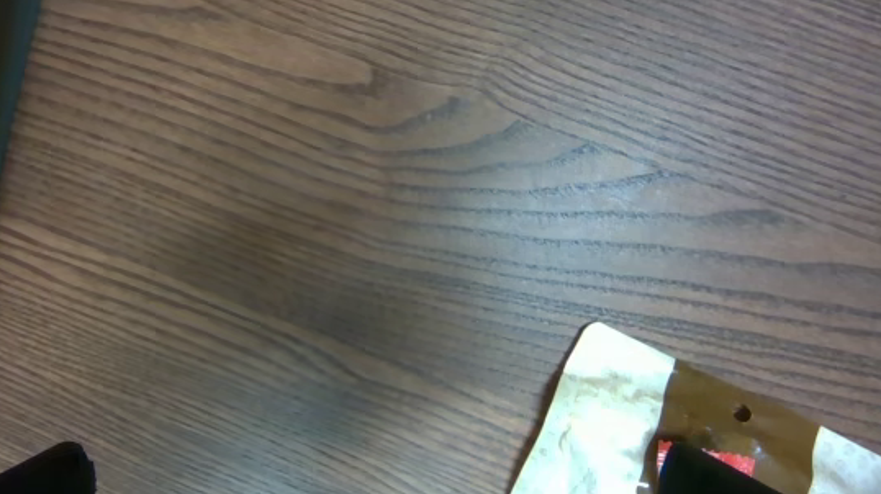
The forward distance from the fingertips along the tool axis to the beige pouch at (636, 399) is 12 centimeters.
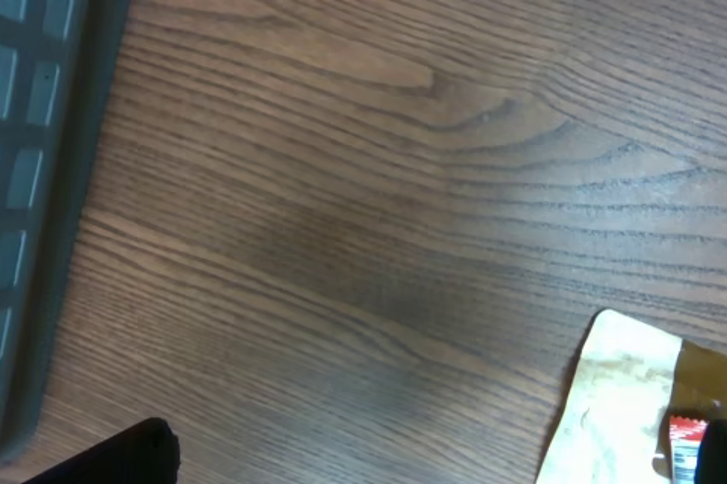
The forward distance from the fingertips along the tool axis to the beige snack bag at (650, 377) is 12 centimeters.
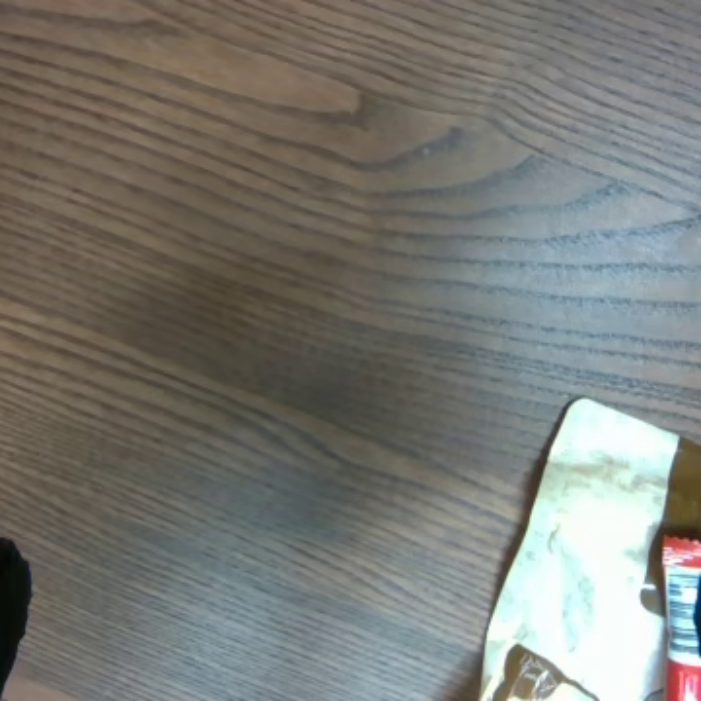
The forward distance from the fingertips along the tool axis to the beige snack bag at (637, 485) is 12 centimeters.
